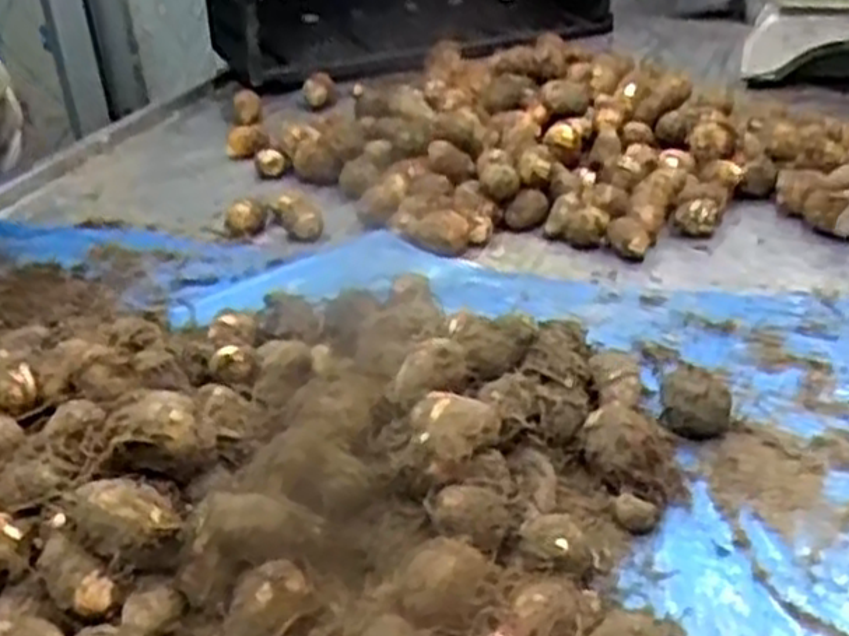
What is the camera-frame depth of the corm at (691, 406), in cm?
67.5
